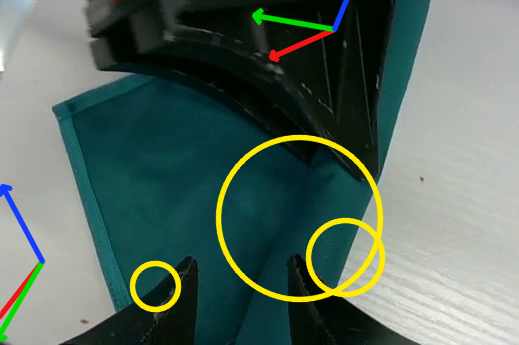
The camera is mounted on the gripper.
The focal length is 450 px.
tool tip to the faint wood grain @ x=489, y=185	143 millimetres.
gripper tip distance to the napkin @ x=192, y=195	93 millimetres.
